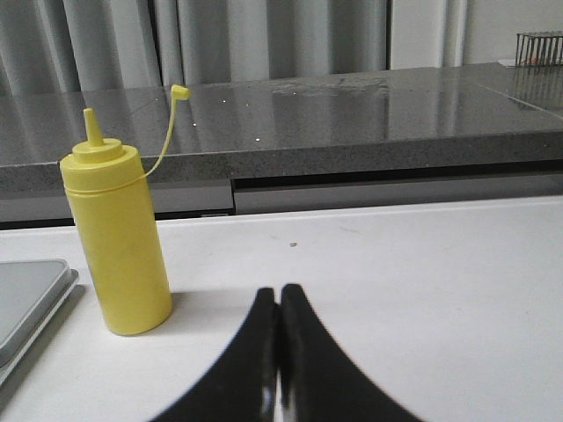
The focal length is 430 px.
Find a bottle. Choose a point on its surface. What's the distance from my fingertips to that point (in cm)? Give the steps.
Where the fingertips would meet: pixel (289, 319), depth ≈ 11.7 cm
Bottle: pixel (106, 186), depth ≈ 33.7 cm
Ahead = object depth − fingertip depth = 33.7 − 11.7 = 22.0 cm
Right of the fingertips ≈ -13.6 cm
Down from the fingertips ≈ -4.3 cm
Total distance = √(ahead² + right² + down²) = √(22.0² + (-13.6)² + (-4.3)²) = 26.2 cm
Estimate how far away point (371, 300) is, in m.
0.421
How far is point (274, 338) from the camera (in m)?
0.086
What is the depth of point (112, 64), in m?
1.169
